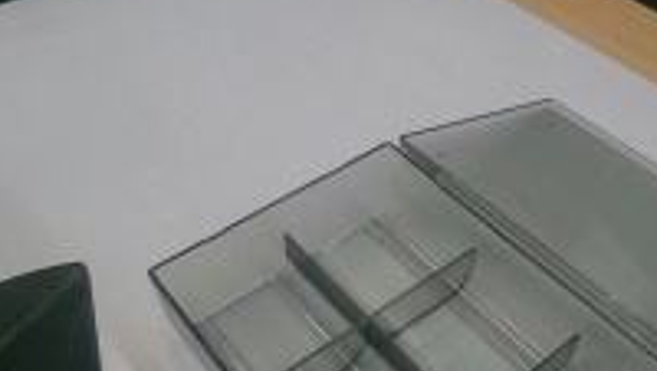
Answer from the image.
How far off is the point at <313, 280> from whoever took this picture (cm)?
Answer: 32 cm
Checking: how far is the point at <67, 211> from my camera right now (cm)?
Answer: 37 cm
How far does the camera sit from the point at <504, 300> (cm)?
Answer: 31 cm
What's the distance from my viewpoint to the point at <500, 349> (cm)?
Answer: 29 cm
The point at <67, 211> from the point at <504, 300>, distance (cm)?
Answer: 22 cm
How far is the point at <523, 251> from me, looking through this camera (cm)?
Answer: 28 cm
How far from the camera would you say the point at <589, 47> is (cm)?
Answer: 45 cm
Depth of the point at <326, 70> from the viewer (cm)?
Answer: 45 cm
